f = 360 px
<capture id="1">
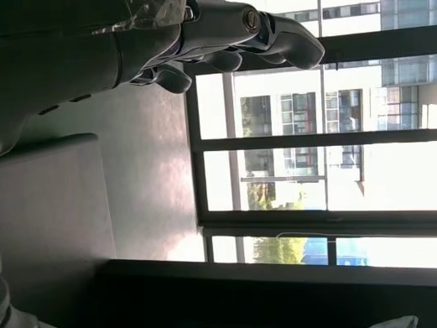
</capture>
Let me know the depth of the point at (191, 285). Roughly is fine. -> 13 in, roughly.
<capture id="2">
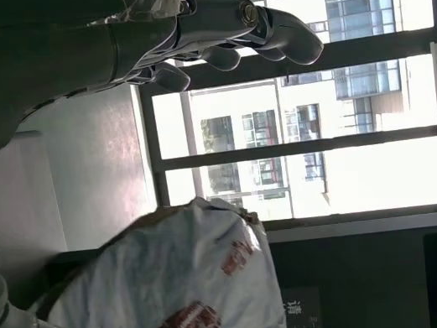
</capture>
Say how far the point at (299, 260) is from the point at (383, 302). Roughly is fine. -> They're about 3 in apart.
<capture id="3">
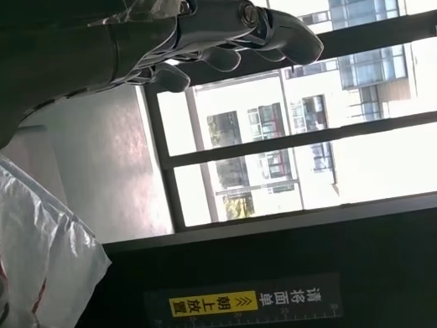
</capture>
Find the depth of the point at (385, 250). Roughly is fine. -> Close to 11 in.
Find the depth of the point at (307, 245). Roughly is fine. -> About 12 in from the camera.
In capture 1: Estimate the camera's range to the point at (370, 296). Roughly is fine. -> The depth is 11 in.
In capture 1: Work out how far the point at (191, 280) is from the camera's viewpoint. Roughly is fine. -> Around 13 in.
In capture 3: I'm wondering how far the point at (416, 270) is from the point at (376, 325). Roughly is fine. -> The distance is about 2 in.
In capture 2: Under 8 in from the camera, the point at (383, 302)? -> No
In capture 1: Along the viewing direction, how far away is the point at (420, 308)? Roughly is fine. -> 11 in, roughly.
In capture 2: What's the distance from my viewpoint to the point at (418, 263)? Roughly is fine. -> About 12 in.
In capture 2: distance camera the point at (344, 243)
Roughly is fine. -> About 12 in.
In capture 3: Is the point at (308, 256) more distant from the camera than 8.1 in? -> Yes
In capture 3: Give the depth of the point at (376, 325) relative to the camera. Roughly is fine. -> Close to 12 in.
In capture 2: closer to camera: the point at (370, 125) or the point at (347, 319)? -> The point at (347, 319).
